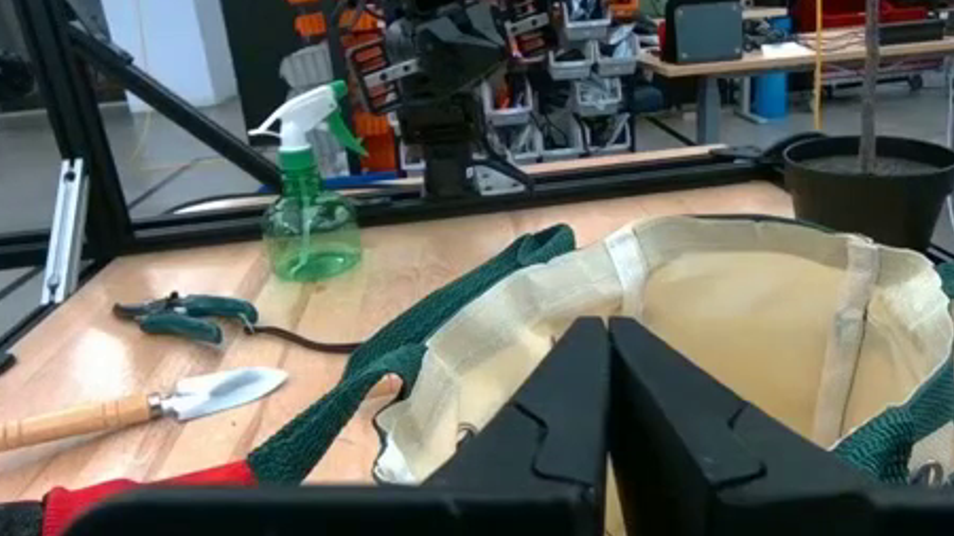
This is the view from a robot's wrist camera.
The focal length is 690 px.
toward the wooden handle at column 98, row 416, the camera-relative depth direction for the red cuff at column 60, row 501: farther
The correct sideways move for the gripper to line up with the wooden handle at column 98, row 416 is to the left.
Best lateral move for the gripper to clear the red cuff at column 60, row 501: right.
